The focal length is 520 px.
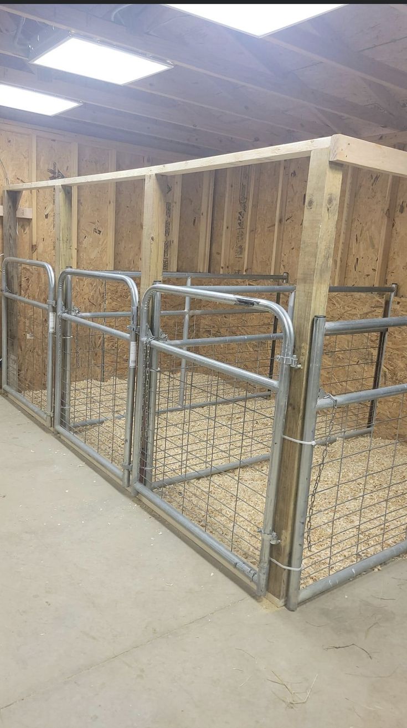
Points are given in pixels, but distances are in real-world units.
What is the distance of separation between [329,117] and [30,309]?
3144 millimetres

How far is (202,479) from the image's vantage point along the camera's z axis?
3283 millimetres

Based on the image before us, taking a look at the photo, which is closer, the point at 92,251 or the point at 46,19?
the point at 46,19

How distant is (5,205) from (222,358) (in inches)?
105

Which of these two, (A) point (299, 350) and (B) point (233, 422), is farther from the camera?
(B) point (233, 422)

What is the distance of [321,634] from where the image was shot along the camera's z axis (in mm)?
1979

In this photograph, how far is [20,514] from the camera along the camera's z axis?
267cm

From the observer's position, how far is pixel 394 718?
5.32 feet

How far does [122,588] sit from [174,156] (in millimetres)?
4497

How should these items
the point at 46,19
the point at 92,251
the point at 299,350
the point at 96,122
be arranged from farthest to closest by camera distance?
the point at 92,251 > the point at 96,122 > the point at 46,19 > the point at 299,350

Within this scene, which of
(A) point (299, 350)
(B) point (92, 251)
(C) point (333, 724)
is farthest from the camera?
(B) point (92, 251)

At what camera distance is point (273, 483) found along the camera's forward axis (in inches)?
81.0

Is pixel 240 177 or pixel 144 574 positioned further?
pixel 240 177

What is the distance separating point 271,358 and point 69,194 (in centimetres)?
229

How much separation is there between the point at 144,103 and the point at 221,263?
2.03 m

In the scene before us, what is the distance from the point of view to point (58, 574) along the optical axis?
223 cm

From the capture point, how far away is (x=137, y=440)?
2.88 metres

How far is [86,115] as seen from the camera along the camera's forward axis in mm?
4215

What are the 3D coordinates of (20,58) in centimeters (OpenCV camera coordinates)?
(-114, -190, 322)

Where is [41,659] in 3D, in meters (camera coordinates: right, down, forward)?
(-0.55, 1.00, 1.77)

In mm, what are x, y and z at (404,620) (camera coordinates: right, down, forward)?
(817, 1043, 2107)

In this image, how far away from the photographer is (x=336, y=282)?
4.47 m

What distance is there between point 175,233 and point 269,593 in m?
4.26
